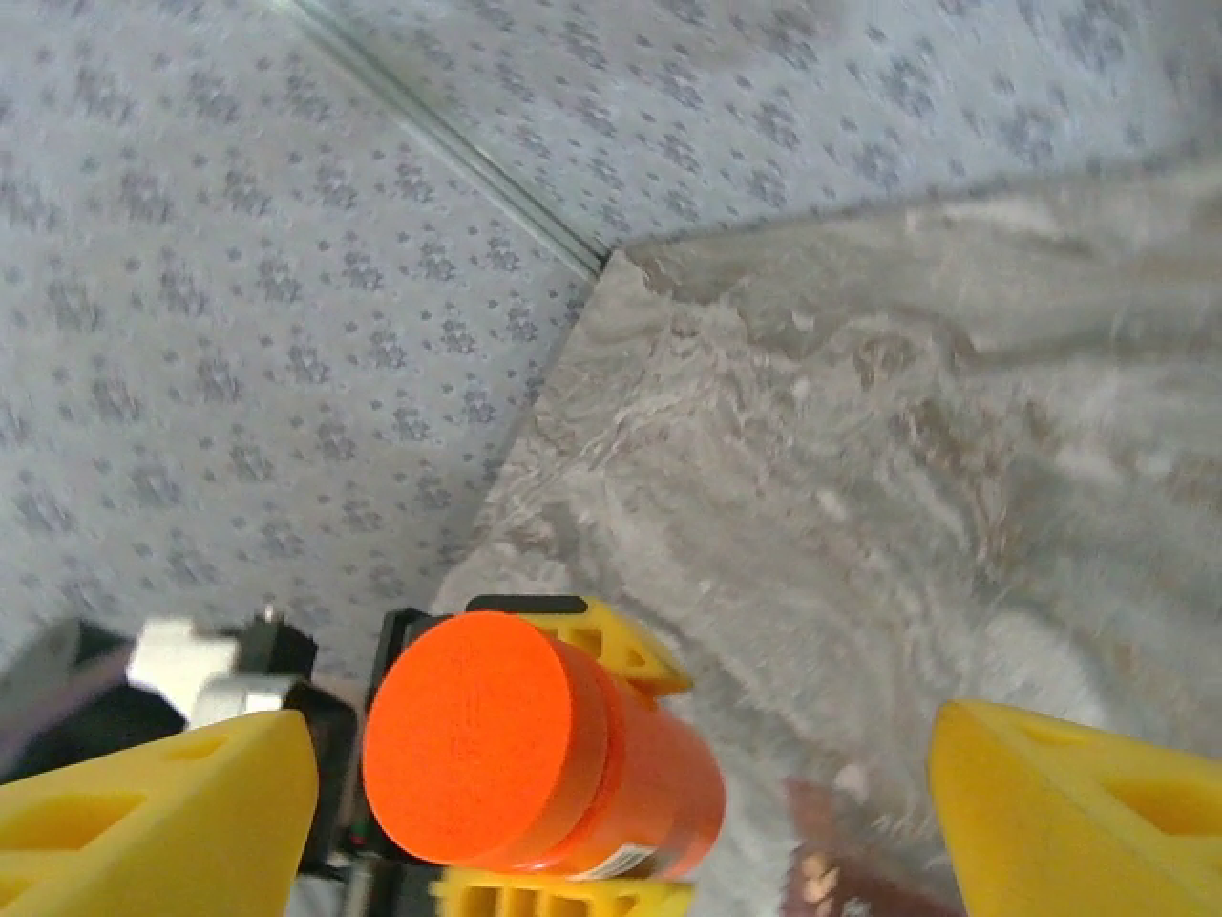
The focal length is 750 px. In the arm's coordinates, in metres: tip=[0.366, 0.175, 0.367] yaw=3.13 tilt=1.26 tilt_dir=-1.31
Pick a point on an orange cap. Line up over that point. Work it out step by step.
Orange cap: pixel (485, 734)
Going straight down, the gripper lands: below the image
Offset right in the image: about -0.056 m
Offset up in the image: about 0.022 m
Image right, in the arm's axes = (cos(yaw), sin(yaw)) = (cos(3.13), sin(3.13)) = (-1.000, 0.012)
Image up, in the arm's axes = (-sin(yaw), cos(yaw)) = (-0.012, -1.000)
Move = offset right * image right + offset up * image up = -0.056 * (-1.000, 0.012) + 0.022 * (-0.012, -1.000) = (0.056, -0.023) m
Goal = tip + move = (0.366, 0.175) + (0.056, -0.023) = (0.422, 0.152) m
Distance to move = sqrt(0.056^2 + (-0.023)^2) = 0.061 m
Lined up to begin with (within 0.02 m)? 0.061 >= 0.02, so no
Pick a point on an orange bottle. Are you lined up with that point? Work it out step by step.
Orange bottle: pixel (516, 759)
Going straight down, the gripper lands: below the image
Offset right in the image: about -0.051 m
Offset up in the image: about 0.016 m
Image right, in the arm's axes = (cos(yaw), sin(yaw)) = (cos(3.13), sin(3.13)) = (-1.000, 0.012)
Image up, in the arm's axes = (-sin(yaw), cos(yaw)) = (-0.012, -1.000)
Move = offset right * image right + offset up * image up = -0.051 * (-1.000, 0.012) + 0.016 * (-0.012, -1.000) = (0.051, -0.017) m
Goal = tip + move = (0.366, 0.175) + (0.051, -0.017) = (0.417, 0.158) m
Distance to move = sqrt(0.051^2 + (-0.017)^2) = 0.054 m
Lined up (within 0.02 m)? 0.054 >= 0.02, so no
